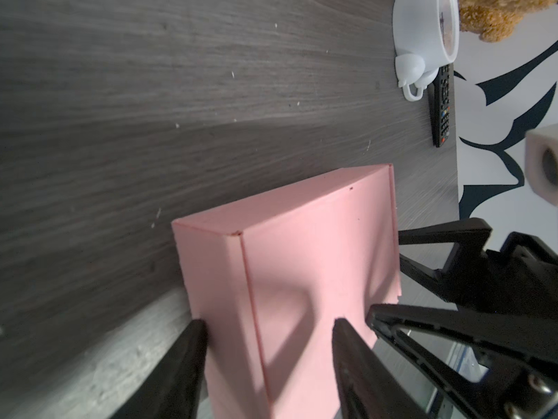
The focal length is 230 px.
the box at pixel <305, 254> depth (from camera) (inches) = 3.5
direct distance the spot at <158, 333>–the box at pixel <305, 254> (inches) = 3.1
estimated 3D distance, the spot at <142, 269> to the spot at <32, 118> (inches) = 2.6
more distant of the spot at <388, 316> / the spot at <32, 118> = spot at <388, 316>
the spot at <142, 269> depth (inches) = 4.0
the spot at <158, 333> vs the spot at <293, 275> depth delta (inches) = 0.9
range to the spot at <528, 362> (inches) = 4.0
